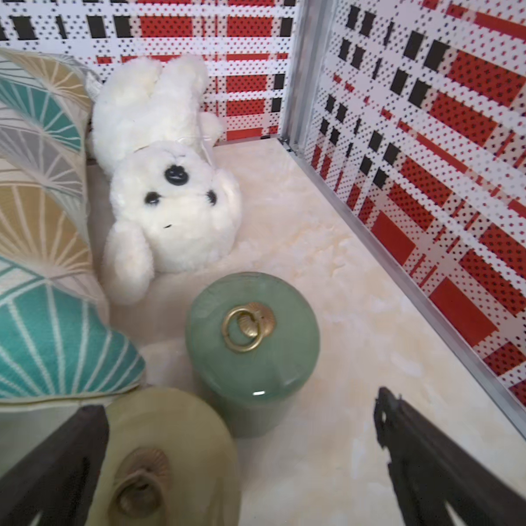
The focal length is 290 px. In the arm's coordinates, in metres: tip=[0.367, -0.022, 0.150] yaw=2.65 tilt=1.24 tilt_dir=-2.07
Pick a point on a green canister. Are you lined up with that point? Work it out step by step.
Green canister: at (250, 327)
Going straight down, the gripper lands at: (235, 467)
Gap right in the picture: about 0.008 m
Gap up in the picture: about 0.063 m
Picture right, in the arm's axes = (cos(yaw), sin(yaw)) = (cos(2.65), sin(2.65)) = (-0.882, 0.472)
Picture up, in the arm's axes = (-sin(yaw), cos(yaw)) = (-0.472, -0.882)
Move = gap right * picture right + gap up * picture up = 0.008 * (-0.882, 0.472) + 0.063 * (-0.472, -0.882) = (-0.037, -0.052) m
Goal = tip + move = (0.367, -0.022) + (-0.037, -0.052) = (0.330, -0.074) m
Length of the move = sqrt((-0.037)^2 + (-0.052)^2) = 0.064 m
Lined up (within 0.02 m)? 0.064 >= 0.02, so no
